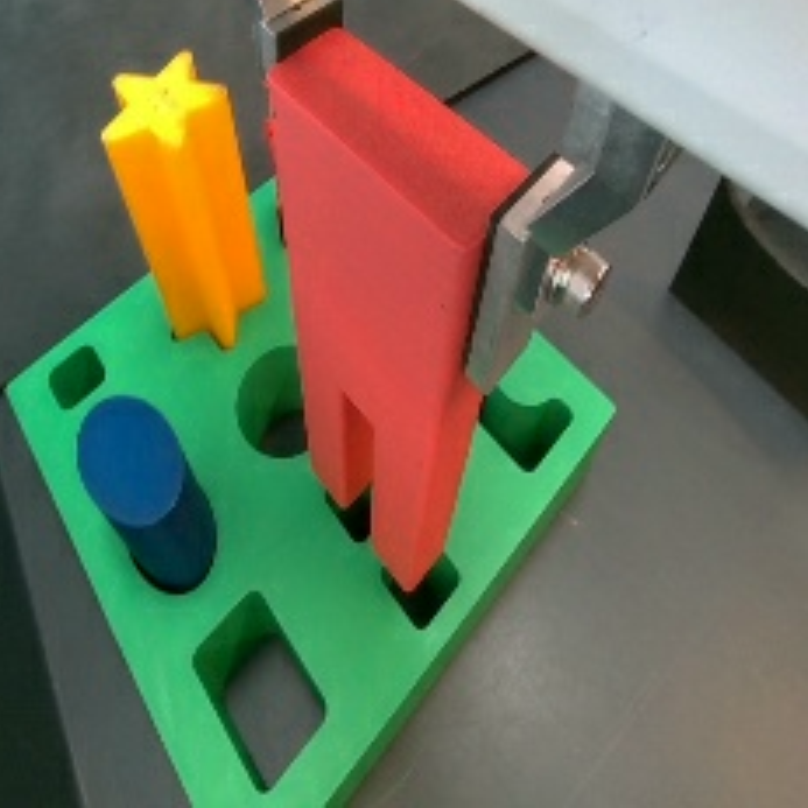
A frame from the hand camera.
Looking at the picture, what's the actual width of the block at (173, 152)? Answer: About 5.2 centimetres.
